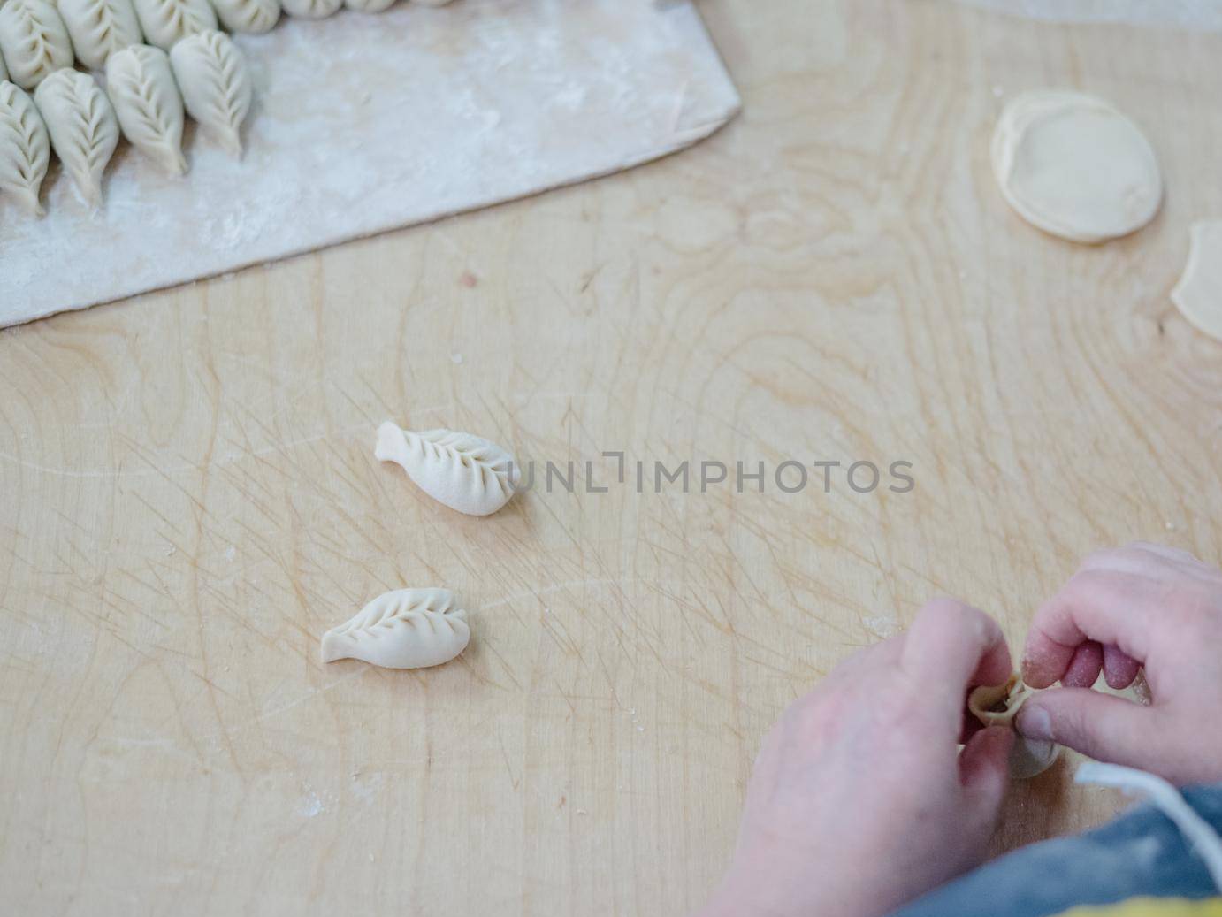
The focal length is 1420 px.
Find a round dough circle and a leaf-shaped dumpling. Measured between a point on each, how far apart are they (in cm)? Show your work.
Round dough circle: pixel (1075, 165), depth ≈ 80.4 cm
Leaf-shaped dumpling: pixel (452, 467), depth ≈ 67.1 cm
Difference across the image ≈ 37.2 cm
Depth difference = 80.4 − 67.1 = 13.3 cm
Straight-line distance = √(difference across the image² + depth difference²) = √(37.2² + 13.3²) = 39.5 cm
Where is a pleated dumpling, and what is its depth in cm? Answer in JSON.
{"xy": [402, 630], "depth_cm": 63.6}
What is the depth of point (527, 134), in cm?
79.1
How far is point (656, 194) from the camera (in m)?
0.788
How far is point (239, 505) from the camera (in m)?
0.683
